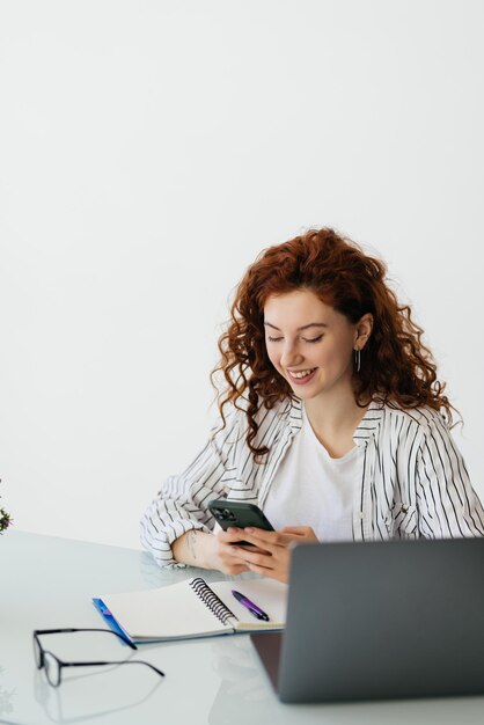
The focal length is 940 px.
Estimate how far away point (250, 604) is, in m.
1.667
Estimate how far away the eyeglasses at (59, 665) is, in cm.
140.5
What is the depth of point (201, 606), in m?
1.649
